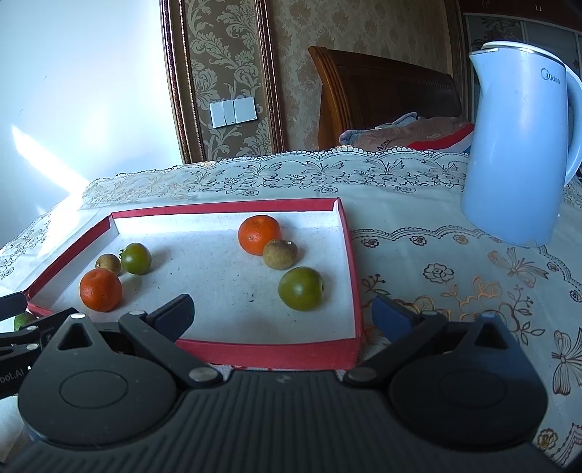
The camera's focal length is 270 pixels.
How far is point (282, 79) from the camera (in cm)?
101.1
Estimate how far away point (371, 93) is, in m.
1.182
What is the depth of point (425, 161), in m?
0.487
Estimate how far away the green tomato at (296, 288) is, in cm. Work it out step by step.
Physical span ≈ 3.4 cm
Endpoints: (278, 288), (323, 288)
Span in pixels = 323 − 278 = 45 px
Distance from the camera = focal length × physical span / span in pixels = 270 × 3.4 / 45 = 20.4 cm
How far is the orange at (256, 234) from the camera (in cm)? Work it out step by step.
Physical span ≈ 4.2 cm
Endpoints: (242, 247), (274, 219)
Span in pixels = √((274 − 242)² + (247 − 219)²) = 43 px
Distance from the camera = focal length × physical span / span in pixels = 270 × 4.2 / 43 = 26.4 cm
